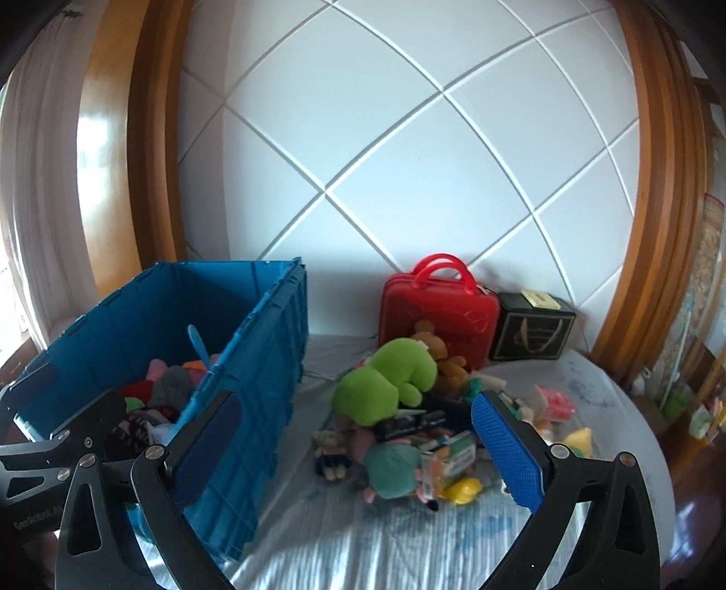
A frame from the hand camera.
| depth margin the green plush at (386, 381) over the crate at (254, 363) | 15.8 cm |
| sensor-to-point (343, 267) distance | 78.8 cm |
| depth diff point (527, 105) - point (190, 427) | 43.5 cm |
| point (448, 426) or point (263, 172) in front | point (448, 426) |
| depth of point (537, 227) | 68.5 cm |
| straight-line distance the green plush at (386, 381) to point (190, 427) | 43.5 cm |
